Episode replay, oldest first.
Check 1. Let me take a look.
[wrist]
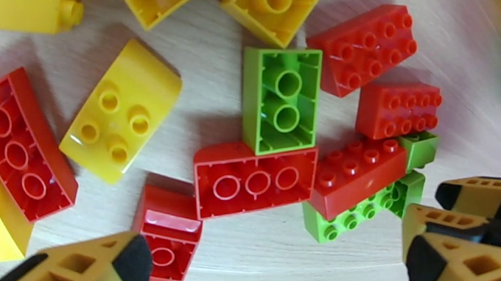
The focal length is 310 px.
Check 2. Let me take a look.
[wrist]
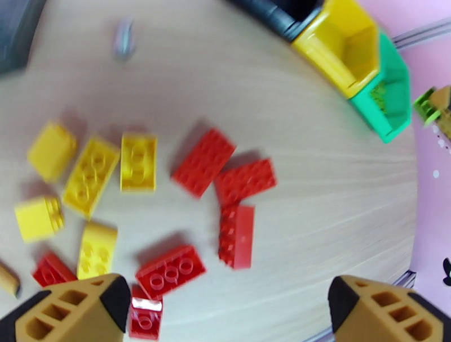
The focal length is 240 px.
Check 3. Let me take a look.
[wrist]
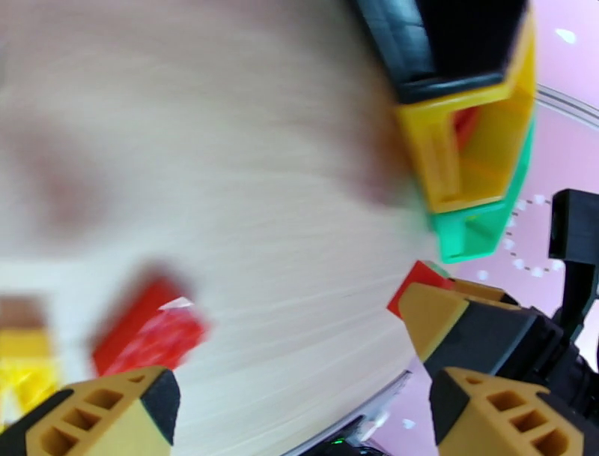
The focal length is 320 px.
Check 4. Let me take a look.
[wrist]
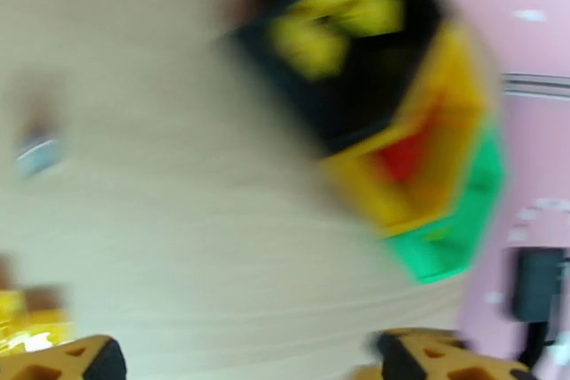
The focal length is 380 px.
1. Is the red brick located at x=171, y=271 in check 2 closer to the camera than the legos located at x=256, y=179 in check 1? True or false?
False
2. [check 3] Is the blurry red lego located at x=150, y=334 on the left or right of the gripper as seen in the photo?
Left
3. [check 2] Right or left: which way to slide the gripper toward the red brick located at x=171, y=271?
Left
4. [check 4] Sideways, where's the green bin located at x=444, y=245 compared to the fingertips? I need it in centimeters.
Right by 23.6 cm
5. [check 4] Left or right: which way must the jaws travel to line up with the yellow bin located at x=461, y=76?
Right
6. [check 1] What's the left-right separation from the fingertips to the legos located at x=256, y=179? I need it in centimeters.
Left by 1.2 cm
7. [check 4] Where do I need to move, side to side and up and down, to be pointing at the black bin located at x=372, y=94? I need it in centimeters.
Right by 9.3 cm; up by 1.4 cm
